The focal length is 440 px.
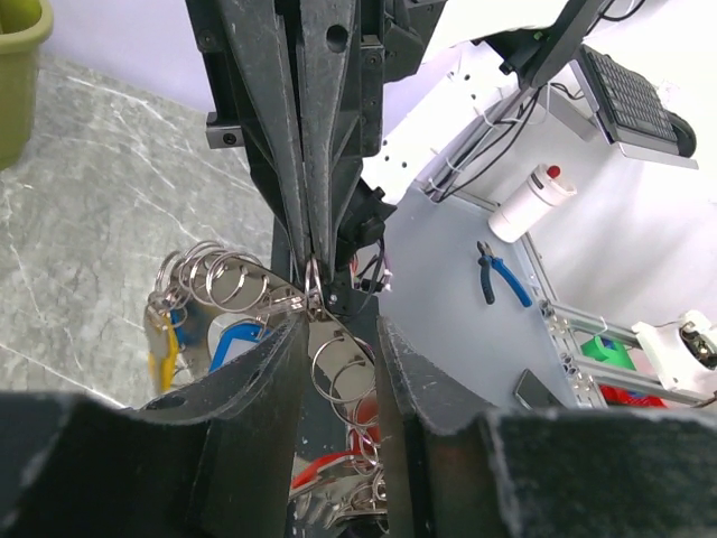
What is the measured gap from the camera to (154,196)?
0.551 metres

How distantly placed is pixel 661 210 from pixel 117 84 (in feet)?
4.092

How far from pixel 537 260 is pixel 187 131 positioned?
735 millimetres

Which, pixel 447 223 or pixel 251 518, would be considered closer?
pixel 251 518

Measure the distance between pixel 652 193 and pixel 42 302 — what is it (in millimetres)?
1246

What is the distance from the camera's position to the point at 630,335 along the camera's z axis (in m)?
0.928

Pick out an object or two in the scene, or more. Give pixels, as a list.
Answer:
- rings [335, 371]

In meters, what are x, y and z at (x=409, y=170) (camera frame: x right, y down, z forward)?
(0.061, -0.117, 0.509)

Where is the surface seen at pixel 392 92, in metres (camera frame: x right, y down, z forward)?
(0.062, -0.312, 0.761)

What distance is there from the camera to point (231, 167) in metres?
0.656

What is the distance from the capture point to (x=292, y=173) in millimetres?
142

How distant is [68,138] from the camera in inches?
21.22

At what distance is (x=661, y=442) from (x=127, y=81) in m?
0.837

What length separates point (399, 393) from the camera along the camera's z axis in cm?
8.4

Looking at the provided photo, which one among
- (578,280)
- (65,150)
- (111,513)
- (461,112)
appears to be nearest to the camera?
(111,513)

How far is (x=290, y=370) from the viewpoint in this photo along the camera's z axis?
0.109 metres

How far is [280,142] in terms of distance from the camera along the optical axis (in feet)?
0.468

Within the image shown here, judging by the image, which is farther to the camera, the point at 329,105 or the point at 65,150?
the point at 65,150
